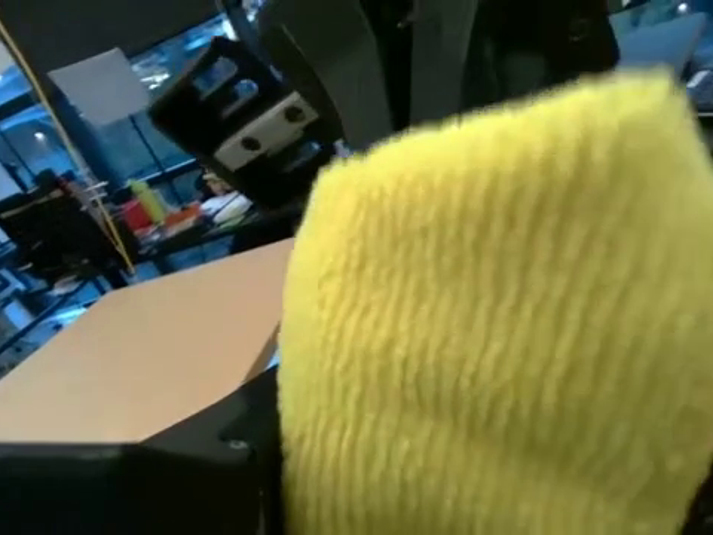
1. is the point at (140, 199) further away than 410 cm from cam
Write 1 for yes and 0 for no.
0
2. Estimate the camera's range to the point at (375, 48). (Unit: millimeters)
about 103 mm
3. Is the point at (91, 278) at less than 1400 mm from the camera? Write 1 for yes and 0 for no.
0
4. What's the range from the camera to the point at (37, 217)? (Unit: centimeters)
about 215.3 cm
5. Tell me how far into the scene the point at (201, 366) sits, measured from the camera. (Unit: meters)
about 0.783 m
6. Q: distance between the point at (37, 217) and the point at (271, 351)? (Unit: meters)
about 1.883 m
